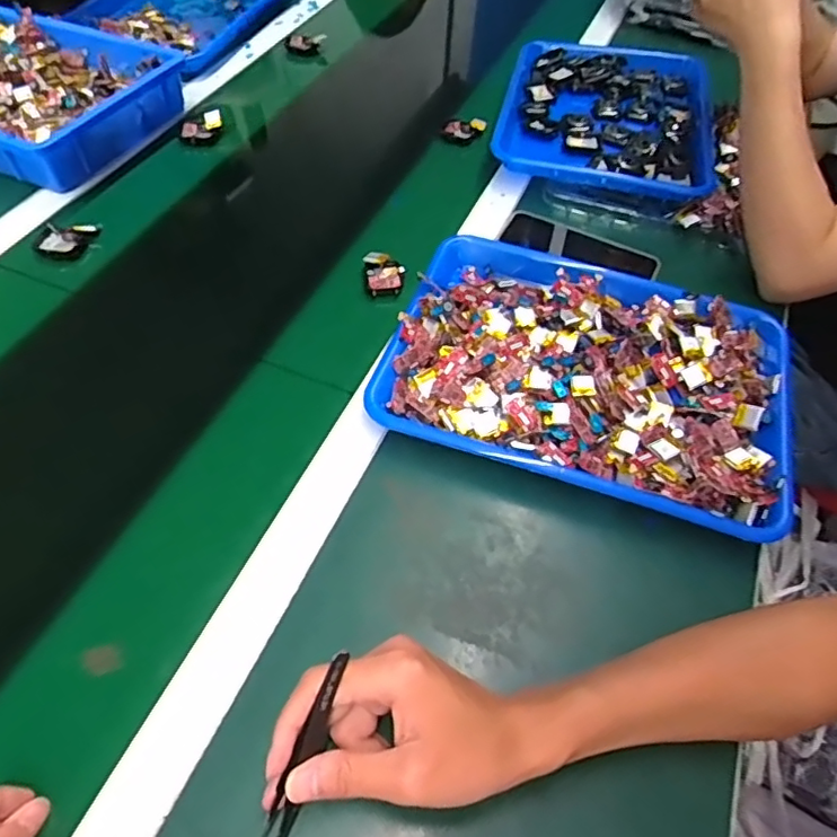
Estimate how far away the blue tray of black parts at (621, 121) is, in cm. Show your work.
Opposite edges: (496, 120), (714, 150)
Real size ≈ 28.3 cm
Size in the image = √((714 − 496)² + (150 − 120)²) = 220 px
Focal length ≈ 640 px
Depth = focal length × real size / size in the image = 640 × 28.3 / 220 = 82.3 cm
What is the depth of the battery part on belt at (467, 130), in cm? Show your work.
Opposite edges: (440, 132), (486, 130)
Real size ≈ 5.9 cm
Size in the image = √((486 − 440)² + (132 − 130)²) = 46 px
Depth = focal length × real size / size in the image = 640 × 5.9 / 46 = 82.1 cm
